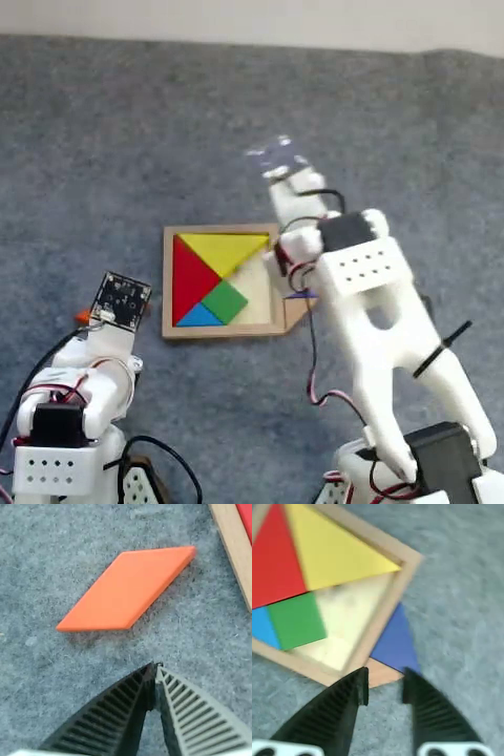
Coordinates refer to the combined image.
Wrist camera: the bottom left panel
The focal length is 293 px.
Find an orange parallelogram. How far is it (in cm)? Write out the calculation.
Location: (126, 589)
Edges: (105, 569), (147, 608)
Size in the image = √((147 - 105)² + (608 - 569)²) = 57 px
Physical size ≈ 2.6 cm
Distance from the camera = focal length · physical size / size in the image = 293 · 2.6 / 57 = 13.4 cm
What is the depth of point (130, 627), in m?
0.139
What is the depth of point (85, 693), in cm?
14.1
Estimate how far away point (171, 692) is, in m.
0.108
